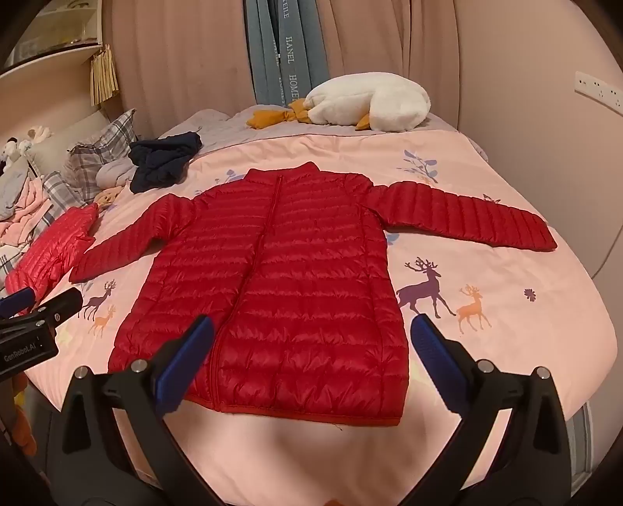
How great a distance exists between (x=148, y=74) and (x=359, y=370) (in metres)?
1.93

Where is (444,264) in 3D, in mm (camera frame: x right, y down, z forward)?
(212, 26, 344)

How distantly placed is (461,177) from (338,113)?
51.2 cm

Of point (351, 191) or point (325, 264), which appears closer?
point (325, 264)

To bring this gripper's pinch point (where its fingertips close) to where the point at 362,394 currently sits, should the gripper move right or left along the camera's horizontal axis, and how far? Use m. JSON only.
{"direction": "right", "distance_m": 0.046}

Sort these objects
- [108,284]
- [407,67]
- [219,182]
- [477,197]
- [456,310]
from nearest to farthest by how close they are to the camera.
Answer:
[456,310] < [108,284] < [477,197] < [219,182] < [407,67]

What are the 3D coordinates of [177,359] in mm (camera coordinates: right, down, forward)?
(-50, 41, 72)

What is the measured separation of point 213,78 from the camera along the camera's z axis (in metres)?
1.14

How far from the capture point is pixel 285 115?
1.01 m

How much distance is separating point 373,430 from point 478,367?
187mm

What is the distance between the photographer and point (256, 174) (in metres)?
0.61

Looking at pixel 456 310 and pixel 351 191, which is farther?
pixel 351 191

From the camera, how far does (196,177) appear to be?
0.76 meters

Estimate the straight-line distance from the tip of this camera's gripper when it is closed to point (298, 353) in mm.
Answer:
126

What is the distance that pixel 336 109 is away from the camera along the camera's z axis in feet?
2.61

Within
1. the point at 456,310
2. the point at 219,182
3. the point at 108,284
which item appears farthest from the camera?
the point at 219,182

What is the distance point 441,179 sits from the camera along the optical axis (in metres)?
0.56

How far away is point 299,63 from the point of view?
3.647ft

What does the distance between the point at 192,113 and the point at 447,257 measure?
5.516 feet

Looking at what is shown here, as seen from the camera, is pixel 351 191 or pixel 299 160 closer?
pixel 351 191

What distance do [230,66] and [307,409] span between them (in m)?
1.64

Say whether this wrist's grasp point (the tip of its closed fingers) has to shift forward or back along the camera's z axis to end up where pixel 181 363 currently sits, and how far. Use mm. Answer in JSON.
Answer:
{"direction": "back", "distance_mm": 56}

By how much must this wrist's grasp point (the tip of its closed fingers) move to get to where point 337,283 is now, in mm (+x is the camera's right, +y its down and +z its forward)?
(31, 11, 185)

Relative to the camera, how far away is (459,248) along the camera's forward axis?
0.36 meters

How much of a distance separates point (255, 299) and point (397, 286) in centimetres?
19.7

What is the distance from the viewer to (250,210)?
19.29 inches

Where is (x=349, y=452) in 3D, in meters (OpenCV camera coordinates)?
(0.036, 0.200, 0.170)
